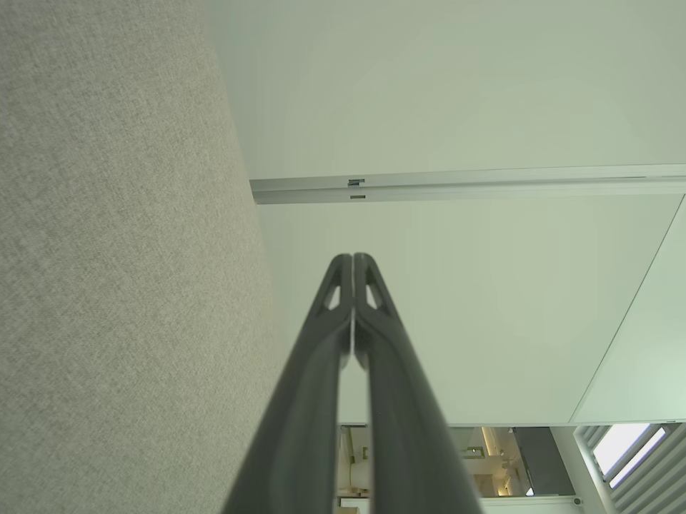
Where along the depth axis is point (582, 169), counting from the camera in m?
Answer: roughly 0.699 metres
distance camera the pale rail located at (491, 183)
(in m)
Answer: roughly 0.745 metres
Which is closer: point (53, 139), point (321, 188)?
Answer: point (53, 139)
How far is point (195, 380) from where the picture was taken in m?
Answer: roughly 0.278 metres
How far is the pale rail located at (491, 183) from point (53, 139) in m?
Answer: roughly 0.753 metres
